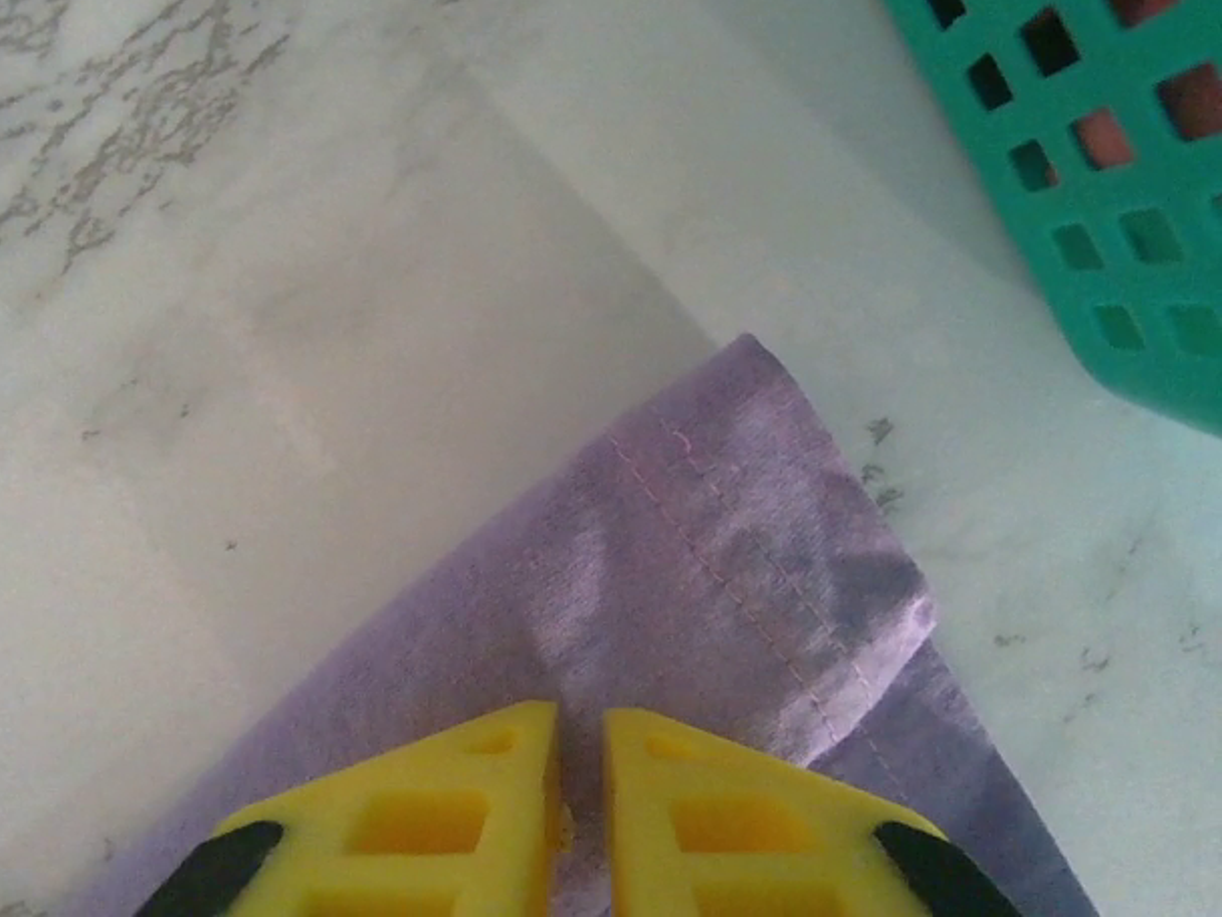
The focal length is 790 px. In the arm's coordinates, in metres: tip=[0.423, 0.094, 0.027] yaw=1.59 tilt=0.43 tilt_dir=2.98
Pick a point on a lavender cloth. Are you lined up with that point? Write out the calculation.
Lavender cloth: at (706, 574)
Going straight down, the gripper lands at: (575, 705)
Gap right in the picture: about 0.015 m
Gap up in the picture: about 0.021 m
Picture right, in the arm's axes = (cos(yaw), sin(yaw)) = (cos(1.59), sin(1.59)) = (-0.019, 1.000)
Picture up, in the arm's axes = (-sin(yaw), cos(yaw)) = (-1.000, -0.019)
Move = gap right * picture right + gap up * picture up = 0.015 * (-0.019, 1.000) + 0.021 * (-1.000, -0.019) = (-0.021, 0.015) m
New position = tip + move = (0.423, 0.094) + (-0.021, 0.015) = (0.402, 0.109) m
Length of the move = sqrt((-0.021)^2 + 0.015^2) = 0.026 m
Lined up (within 0.02 m)? 0.026 >= 0.02, so no
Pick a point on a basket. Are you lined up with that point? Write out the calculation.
Basket: at (1036, 53)
Going straight down, the gripper lands at: (575, 705)
Gap right in the picture: about 0.045 m
Gap up in the picture: about 0.075 m
Picture right, in the arm's axes = (cos(yaw), sin(yaw)) = (cos(1.59), sin(1.59)) = (-0.019, 1.000)
Picture up, in the arm's axes = (-sin(yaw), cos(yaw)) = (-1.000, -0.019)
Move = gap right * picture right + gap up * picture up = 0.045 * (-0.019, 1.000) + 0.075 * (-1.000, -0.019) = (-0.076, 0.044) m
New position = tip + move = (0.423, 0.094) + (-0.076, 0.044) = (0.347, 0.138) m
Length of the move = sqrt((-0.076)^2 + 0.044^2) = 0.088 m
Lined up (within 0.02 m)? 0.088 >= 0.02, so no
